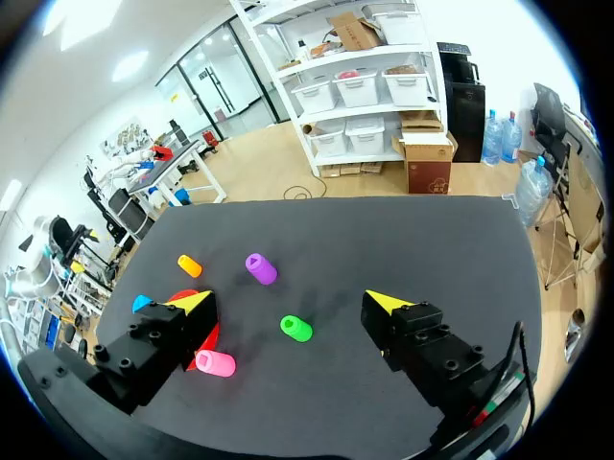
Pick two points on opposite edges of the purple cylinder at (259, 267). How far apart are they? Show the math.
Actual size ≈ 6.1 cm
Endpoints: (248, 256), (274, 281)
Apparent size = sqrt((274 - 248)^2 + (281 - 256)^2) = 36 px
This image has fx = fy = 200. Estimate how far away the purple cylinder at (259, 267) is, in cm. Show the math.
Depth = focal length * actual size / apparent size = 200 * 6.1 / 36 = 33.9 cm
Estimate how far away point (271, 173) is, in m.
2.12
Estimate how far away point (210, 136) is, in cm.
347.1
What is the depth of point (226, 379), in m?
0.24
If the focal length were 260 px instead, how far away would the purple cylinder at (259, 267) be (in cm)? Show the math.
Depth = focal length * actual size / apparent size = 260 * 6.1 / 36 = 44.1 cm
